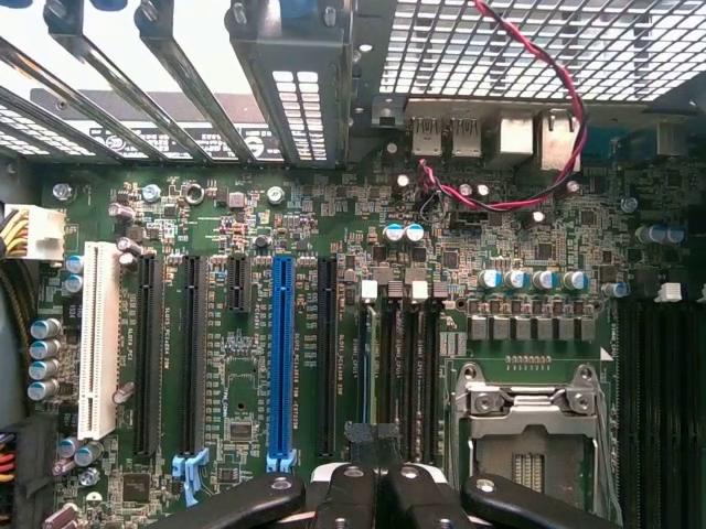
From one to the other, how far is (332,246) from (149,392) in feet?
0.351

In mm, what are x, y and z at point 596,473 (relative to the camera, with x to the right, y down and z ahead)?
(113, 95, 200)

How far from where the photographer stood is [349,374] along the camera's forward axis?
0.207 metres

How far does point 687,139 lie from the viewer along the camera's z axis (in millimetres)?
216

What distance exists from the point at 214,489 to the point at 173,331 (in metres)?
0.077

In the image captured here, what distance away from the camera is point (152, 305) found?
0.197 meters

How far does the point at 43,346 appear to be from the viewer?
19.5cm

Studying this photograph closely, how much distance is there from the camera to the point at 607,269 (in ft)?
0.689

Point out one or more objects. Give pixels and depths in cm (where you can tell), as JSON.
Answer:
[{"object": "red-black wire", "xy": [567, 82]}, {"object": "processor socket", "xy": [530, 431], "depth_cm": 20.4}, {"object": "ram", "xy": [364, 364], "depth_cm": 20.3}]

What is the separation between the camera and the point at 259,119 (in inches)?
6.11

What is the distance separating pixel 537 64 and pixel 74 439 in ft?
0.808

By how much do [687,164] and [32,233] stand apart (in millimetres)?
308

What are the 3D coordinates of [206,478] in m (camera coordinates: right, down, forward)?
(-0.068, 0.099, 0.203)

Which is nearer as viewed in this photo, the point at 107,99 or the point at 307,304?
the point at 107,99

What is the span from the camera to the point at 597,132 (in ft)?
0.658

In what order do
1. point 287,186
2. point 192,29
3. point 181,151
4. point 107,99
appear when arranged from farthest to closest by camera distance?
point 287,186 > point 181,151 > point 107,99 > point 192,29

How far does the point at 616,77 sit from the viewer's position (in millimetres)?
156

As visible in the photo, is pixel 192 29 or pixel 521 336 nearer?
pixel 192 29
